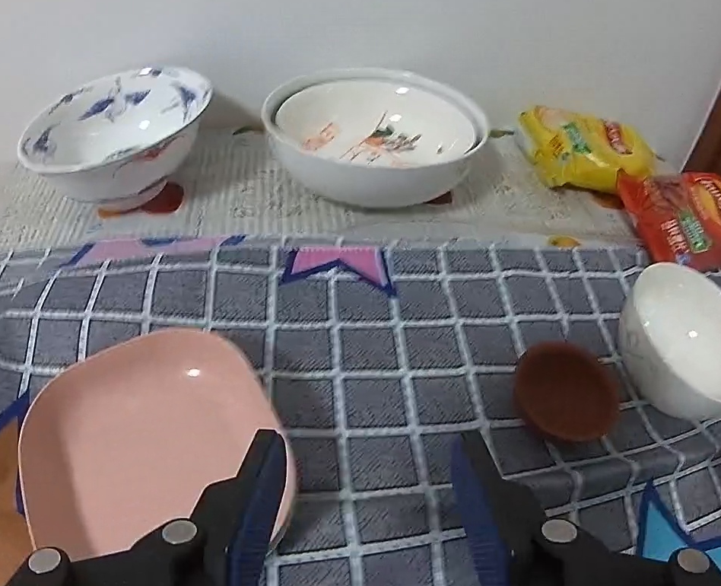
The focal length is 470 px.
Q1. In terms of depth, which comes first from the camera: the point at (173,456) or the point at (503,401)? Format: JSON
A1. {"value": "point at (173,456)"}

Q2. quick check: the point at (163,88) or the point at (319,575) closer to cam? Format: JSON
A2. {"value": "point at (319,575)"}

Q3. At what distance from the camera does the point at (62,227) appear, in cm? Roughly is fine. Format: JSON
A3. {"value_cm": 36}

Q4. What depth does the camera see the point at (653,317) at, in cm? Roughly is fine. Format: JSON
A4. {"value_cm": 30}

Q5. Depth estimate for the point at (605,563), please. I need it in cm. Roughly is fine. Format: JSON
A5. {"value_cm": 6}

